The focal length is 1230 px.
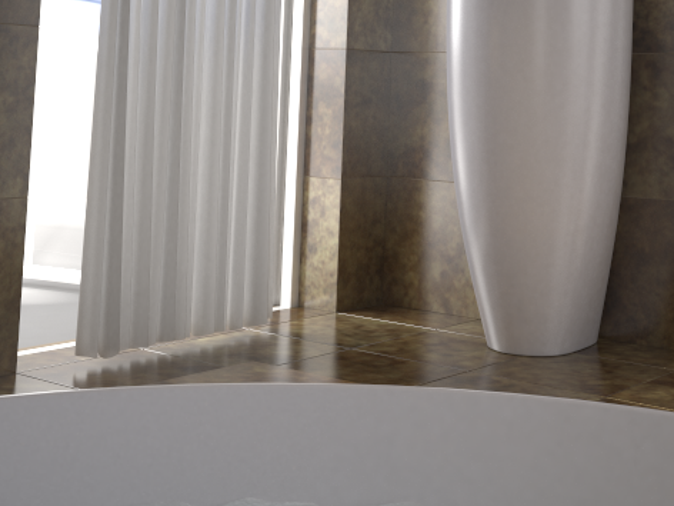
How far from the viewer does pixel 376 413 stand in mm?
1704

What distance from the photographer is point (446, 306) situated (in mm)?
3490

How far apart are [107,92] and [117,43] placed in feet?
0.36

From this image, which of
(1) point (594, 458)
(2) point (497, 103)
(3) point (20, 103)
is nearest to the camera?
(1) point (594, 458)

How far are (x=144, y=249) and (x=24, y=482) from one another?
1277 mm

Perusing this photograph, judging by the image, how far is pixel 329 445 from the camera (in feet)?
5.54

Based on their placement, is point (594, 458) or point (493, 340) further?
point (493, 340)

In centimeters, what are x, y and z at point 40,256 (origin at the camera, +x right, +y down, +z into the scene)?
(-91, 0, 402)

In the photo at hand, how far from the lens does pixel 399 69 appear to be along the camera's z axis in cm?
353

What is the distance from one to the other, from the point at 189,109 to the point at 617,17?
1022 millimetres

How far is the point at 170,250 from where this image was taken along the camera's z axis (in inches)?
115

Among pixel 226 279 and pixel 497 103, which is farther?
pixel 226 279

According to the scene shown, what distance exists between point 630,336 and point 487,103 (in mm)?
728

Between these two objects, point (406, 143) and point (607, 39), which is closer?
point (607, 39)

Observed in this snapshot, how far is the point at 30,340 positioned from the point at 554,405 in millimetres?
1842

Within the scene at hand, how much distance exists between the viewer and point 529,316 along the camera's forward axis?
2922 millimetres

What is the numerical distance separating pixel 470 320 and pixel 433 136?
51 centimetres

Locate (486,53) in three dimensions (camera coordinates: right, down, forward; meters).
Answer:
(0.34, -0.45, 2.81)

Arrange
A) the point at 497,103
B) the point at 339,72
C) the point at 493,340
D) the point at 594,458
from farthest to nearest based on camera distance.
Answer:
the point at 339,72, the point at 493,340, the point at 497,103, the point at 594,458

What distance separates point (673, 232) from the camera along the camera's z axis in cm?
302

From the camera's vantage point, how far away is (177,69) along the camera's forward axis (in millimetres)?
2876

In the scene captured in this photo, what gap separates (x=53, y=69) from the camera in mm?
3942

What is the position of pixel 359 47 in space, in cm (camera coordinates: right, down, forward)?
(6, -56, 343)
